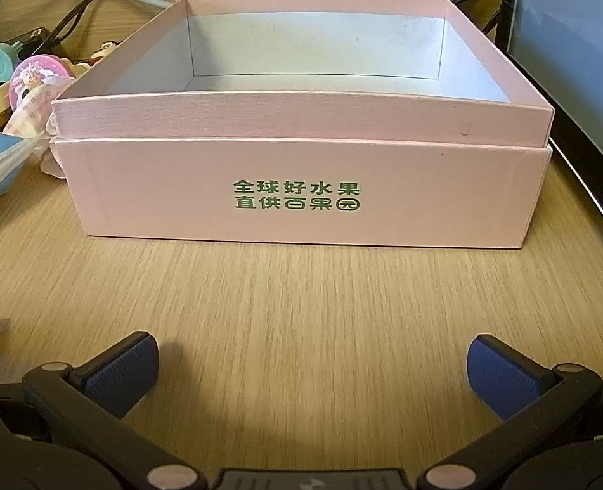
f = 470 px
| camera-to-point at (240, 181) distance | 15.9 centimetres |
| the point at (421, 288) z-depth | 17.1 centimetres |
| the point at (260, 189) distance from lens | 16.1 centimetres |
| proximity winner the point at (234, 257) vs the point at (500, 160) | the point at (500, 160) |
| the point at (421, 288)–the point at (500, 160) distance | 5.4 centimetres |
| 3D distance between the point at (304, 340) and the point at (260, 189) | 5.2 centimetres |
